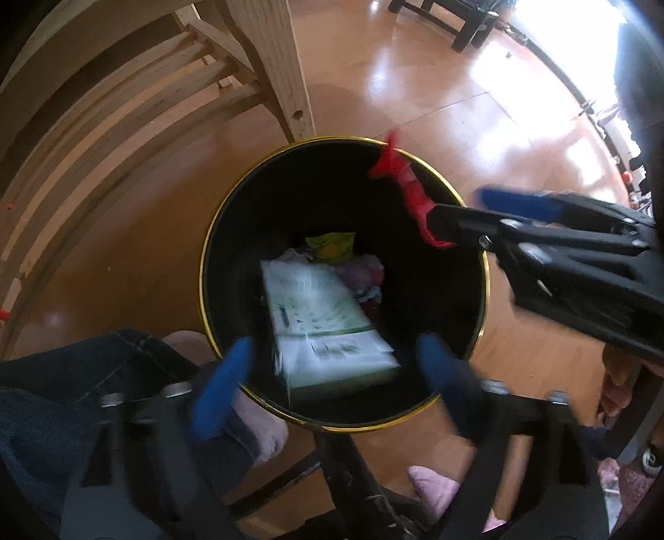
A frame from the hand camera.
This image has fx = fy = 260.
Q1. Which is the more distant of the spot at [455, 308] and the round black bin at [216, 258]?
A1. spot at [455, 308]

